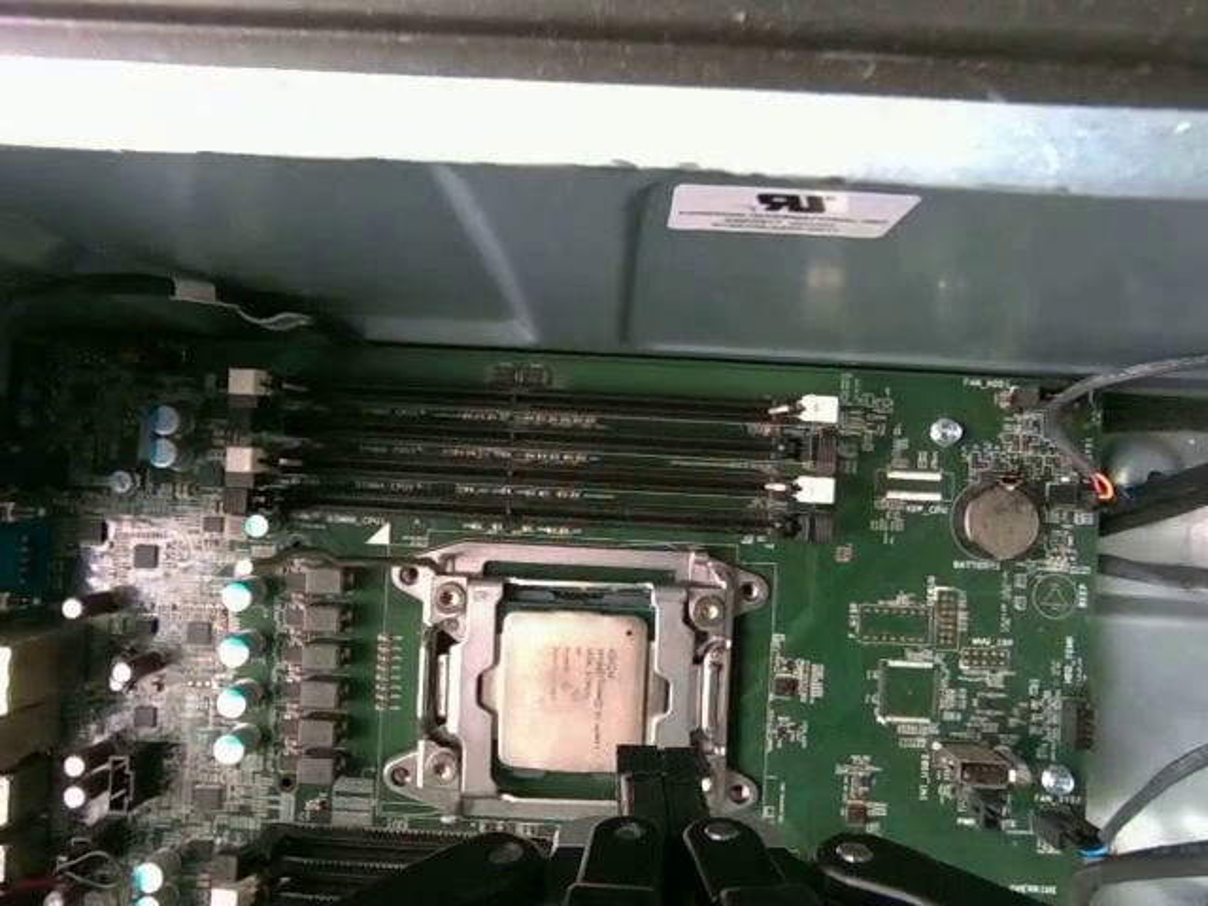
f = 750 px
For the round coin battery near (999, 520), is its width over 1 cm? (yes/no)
yes
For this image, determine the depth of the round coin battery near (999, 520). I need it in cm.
19.9 cm
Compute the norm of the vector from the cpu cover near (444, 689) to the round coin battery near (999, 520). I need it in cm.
15.6 cm
